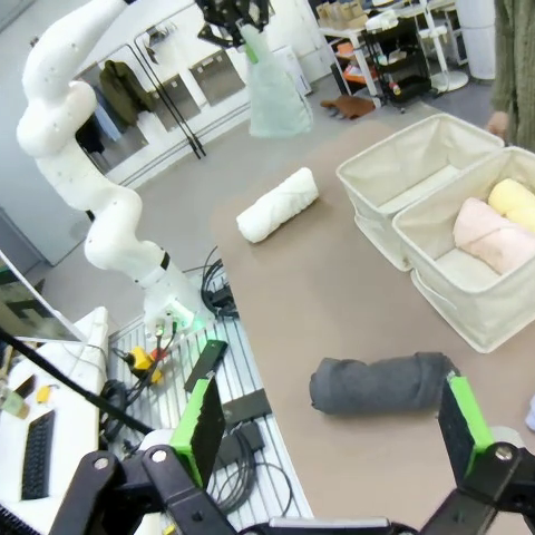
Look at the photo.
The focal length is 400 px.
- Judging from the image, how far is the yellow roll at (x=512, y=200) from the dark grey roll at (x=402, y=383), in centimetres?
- About 37.7 centimetres.
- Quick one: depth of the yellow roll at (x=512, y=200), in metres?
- About 0.641 metres.
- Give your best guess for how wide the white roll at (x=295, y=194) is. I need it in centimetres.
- About 8.1 centimetres.
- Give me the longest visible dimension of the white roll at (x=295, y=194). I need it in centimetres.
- About 21.3 centimetres.
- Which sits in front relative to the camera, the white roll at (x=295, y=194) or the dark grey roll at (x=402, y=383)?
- The dark grey roll.
